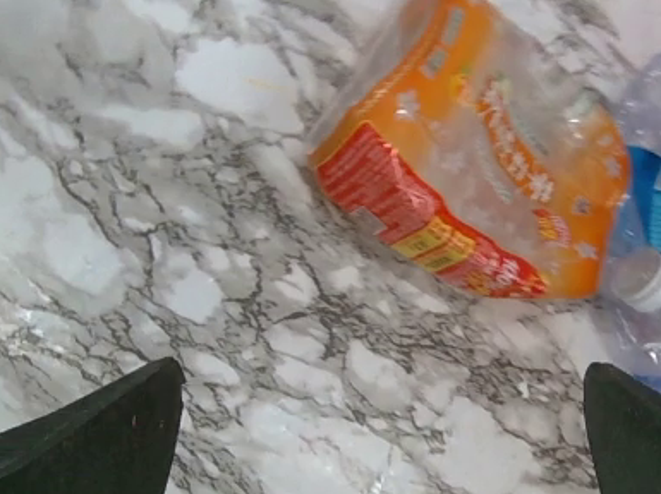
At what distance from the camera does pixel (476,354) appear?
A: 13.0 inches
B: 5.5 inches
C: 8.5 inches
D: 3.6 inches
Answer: A: 13.0 inches
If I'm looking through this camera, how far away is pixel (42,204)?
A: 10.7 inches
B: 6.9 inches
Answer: A: 10.7 inches
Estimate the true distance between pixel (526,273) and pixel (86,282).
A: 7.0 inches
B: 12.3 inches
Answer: A: 7.0 inches
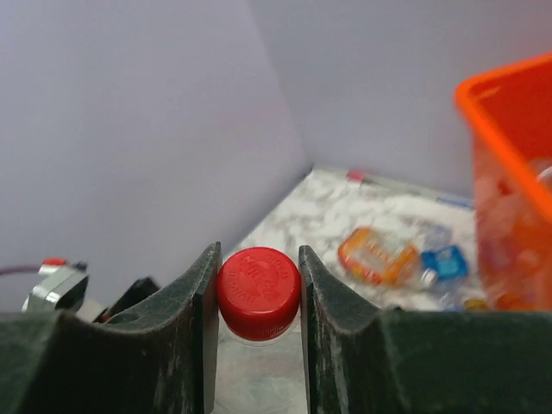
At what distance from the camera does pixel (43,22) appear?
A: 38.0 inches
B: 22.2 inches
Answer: B: 22.2 inches
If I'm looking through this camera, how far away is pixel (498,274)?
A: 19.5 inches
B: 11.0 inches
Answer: A: 19.5 inches
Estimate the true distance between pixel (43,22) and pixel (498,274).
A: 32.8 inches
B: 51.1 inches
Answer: A: 32.8 inches
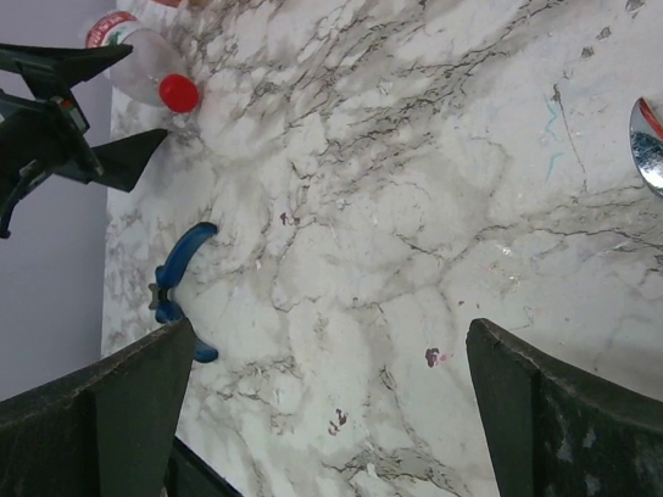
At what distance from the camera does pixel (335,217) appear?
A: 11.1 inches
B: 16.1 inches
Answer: A: 11.1 inches
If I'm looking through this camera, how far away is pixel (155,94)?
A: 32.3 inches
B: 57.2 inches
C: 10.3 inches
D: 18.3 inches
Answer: D: 18.3 inches
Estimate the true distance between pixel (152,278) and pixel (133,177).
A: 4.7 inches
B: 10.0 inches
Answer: A: 4.7 inches
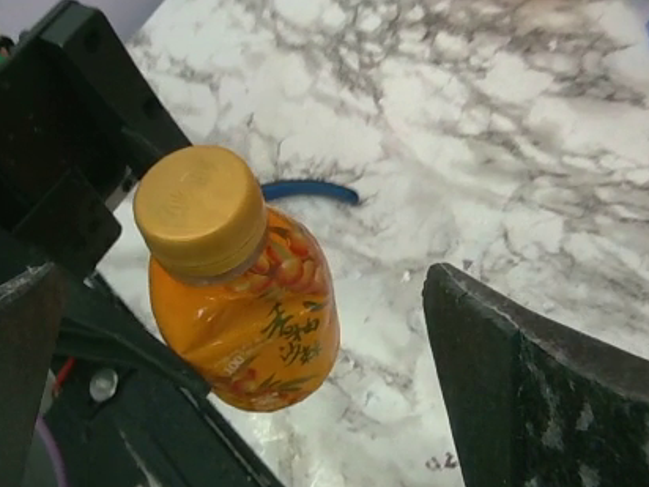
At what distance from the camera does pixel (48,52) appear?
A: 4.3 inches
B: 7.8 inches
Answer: B: 7.8 inches
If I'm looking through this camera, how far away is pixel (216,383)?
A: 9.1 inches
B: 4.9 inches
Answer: A: 9.1 inches
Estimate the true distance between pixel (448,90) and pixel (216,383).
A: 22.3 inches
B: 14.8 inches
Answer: B: 14.8 inches
